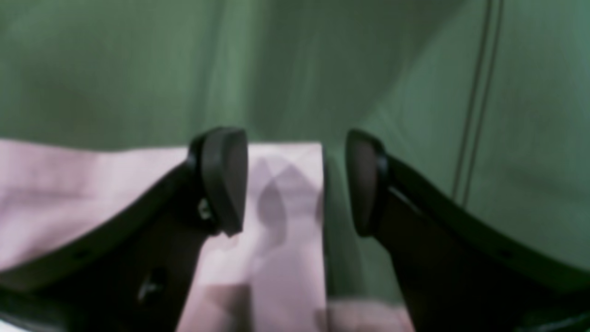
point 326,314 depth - 5 inches
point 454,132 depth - 5 inches
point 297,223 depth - 5 inches
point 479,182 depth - 5 inches
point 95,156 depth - 5 inches
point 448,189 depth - 5 inches
